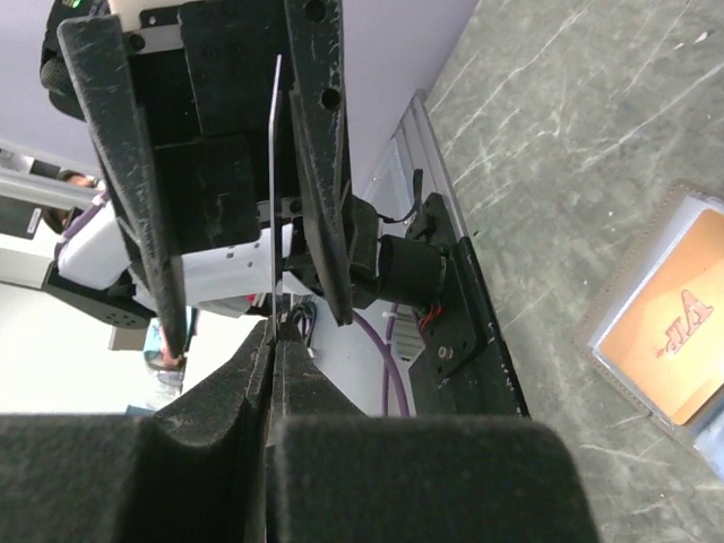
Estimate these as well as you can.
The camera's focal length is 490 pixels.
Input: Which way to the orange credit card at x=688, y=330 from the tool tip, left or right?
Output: Right
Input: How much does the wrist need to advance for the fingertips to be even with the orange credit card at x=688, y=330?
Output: About 0.04 meters
